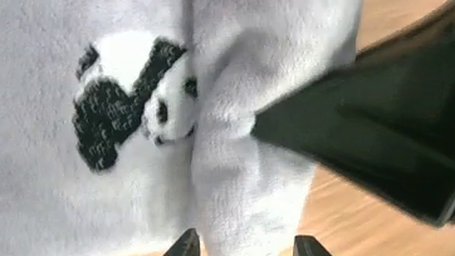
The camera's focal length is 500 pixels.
Based on this wrist cam shot, is the fluffy grey towel at x=79, y=1 left of where the TCP is now? Answer: Yes
How much farther forward along the gripper's axis is the fluffy grey towel at x=79, y=1 than the fingertips? Reply in plain English. Answer: I'd say 7.5 cm.
